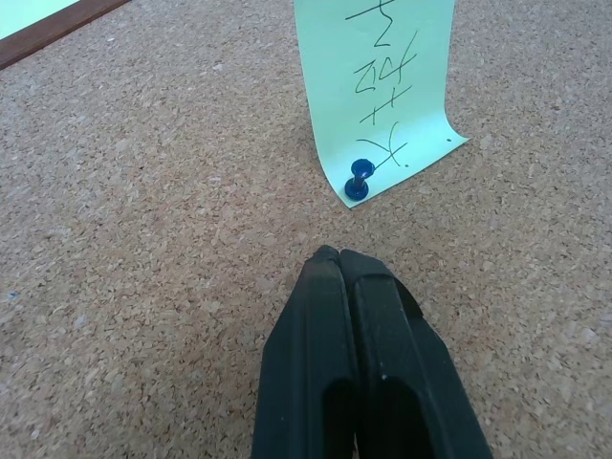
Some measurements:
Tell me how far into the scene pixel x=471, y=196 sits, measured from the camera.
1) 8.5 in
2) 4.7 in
2
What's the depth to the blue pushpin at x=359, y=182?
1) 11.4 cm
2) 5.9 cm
1
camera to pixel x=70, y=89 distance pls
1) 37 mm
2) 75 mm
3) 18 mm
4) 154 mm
4
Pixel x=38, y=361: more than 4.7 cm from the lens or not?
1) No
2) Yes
2
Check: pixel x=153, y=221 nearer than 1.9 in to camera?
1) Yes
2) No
2
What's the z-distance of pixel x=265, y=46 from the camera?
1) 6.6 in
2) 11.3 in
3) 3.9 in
1
